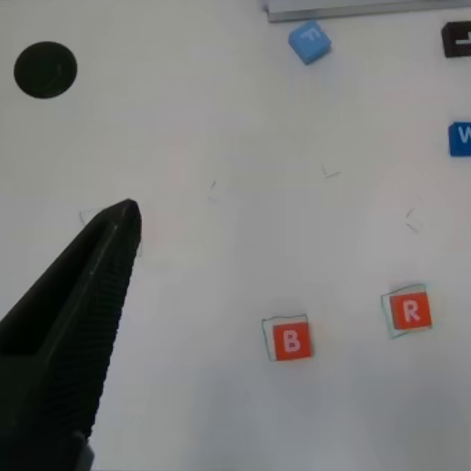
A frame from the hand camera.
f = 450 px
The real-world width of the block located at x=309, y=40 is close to 0.03 m.
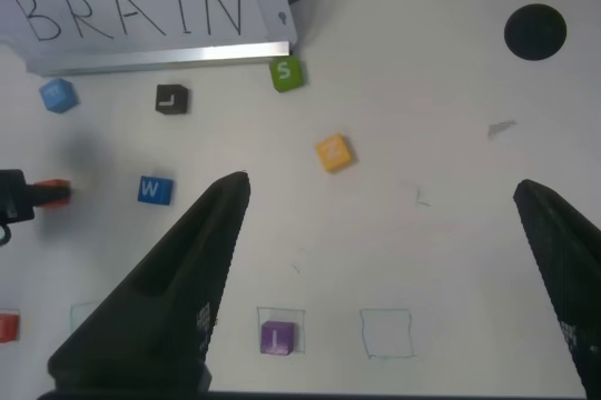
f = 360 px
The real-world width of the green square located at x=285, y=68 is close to 0.03 m.
